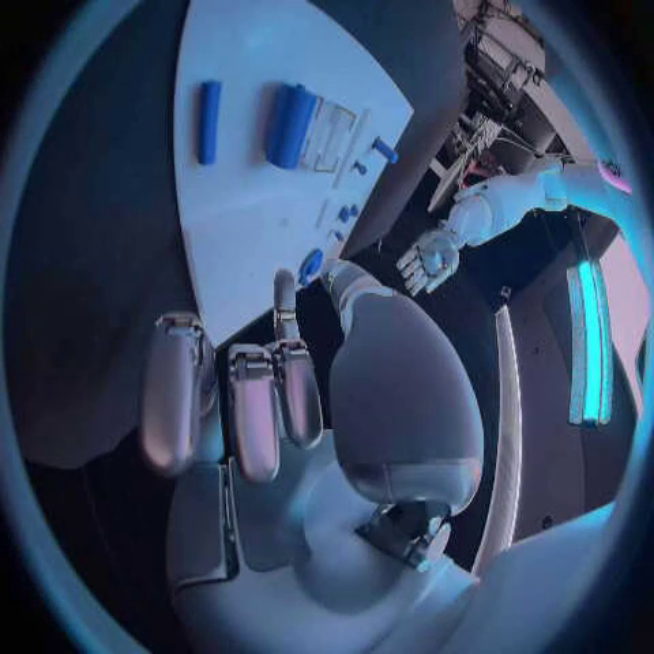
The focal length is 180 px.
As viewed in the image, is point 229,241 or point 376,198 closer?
point 229,241

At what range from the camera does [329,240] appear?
0.378 metres

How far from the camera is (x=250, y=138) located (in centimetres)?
11.8

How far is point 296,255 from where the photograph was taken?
318 mm

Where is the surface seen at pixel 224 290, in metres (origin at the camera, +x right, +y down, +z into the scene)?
(-0.134, -0.038, 0.226)

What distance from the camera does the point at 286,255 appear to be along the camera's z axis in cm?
29.3

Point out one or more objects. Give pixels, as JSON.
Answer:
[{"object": "glowing strip", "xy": [589, 342]}]

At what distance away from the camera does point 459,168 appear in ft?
3.186

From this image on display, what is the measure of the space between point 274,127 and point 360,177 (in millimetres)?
212

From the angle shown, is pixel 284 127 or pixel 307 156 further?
pixel 307 156

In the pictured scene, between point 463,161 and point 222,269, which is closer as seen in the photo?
point 222,269

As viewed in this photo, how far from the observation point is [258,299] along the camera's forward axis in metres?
0.316

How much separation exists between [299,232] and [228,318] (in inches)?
6.33

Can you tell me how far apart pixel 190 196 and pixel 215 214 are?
3.3 centimetres

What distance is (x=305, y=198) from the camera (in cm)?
22.8

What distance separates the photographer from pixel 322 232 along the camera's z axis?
0.329m

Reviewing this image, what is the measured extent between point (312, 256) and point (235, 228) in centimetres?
19.6

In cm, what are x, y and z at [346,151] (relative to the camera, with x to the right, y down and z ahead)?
(3.4, -19.6, 21.2)
